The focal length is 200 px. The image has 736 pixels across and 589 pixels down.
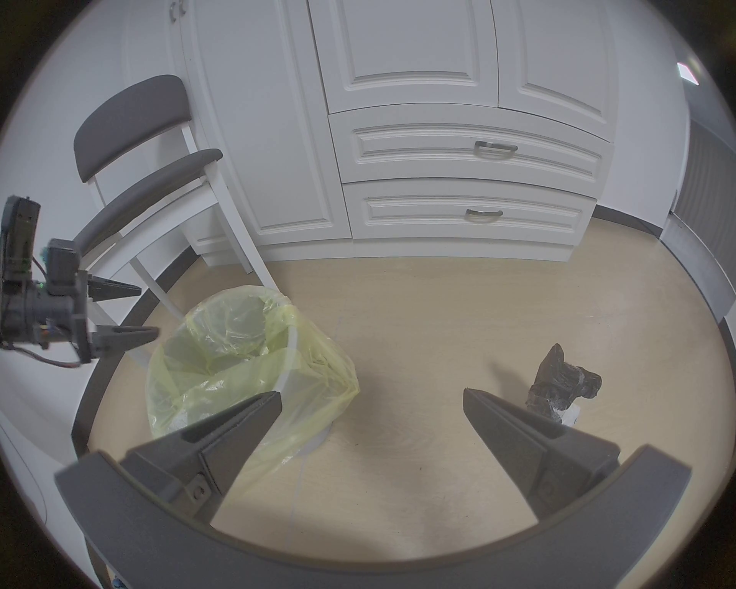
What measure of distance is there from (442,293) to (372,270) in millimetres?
234

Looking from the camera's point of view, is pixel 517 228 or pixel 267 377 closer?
pixel 267 377

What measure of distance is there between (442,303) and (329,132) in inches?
20.67

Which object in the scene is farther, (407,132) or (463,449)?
(407,132)

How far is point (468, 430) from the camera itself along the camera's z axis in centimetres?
29.1

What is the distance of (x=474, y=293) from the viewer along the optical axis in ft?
1.69

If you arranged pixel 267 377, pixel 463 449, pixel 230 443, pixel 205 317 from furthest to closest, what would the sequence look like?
pixel 463 449, pixel 205 317, pixel 267 377, pixel 230 443

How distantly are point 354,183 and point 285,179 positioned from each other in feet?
0.68

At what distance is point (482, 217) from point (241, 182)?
74.6cm

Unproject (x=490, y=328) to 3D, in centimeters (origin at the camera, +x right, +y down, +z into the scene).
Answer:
(29.5, 7.9, 43.1)

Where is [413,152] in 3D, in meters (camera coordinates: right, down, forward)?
(0.111, -0.347, 0.417)

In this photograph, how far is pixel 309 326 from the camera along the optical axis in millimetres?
225

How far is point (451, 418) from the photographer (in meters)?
0.31

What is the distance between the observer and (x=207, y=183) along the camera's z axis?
25.4 cm

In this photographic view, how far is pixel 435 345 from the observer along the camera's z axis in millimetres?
425

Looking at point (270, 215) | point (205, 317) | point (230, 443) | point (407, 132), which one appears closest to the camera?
point (230, 443)

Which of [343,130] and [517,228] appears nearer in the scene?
[343,130]

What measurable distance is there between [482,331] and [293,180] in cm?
64.7

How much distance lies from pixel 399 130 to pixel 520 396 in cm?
63.7

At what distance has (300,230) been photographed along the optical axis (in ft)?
2.07

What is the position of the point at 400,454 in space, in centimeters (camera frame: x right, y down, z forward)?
(5.6, 27.4, 28.4)

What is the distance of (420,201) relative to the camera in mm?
511

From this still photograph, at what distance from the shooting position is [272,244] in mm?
695
